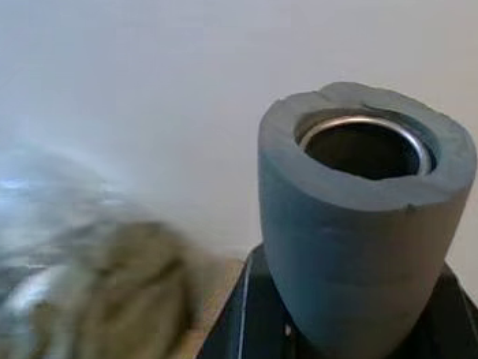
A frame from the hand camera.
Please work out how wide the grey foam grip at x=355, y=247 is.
That'd be about 24 millimeters.
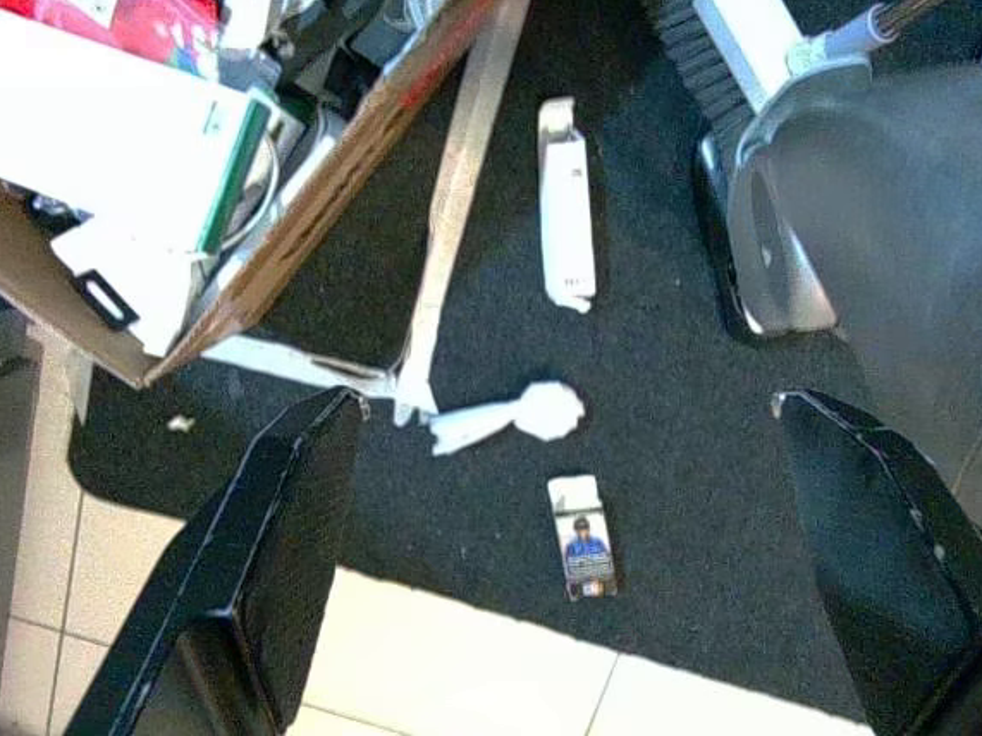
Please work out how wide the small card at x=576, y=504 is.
That'd be about 47 millimeters.
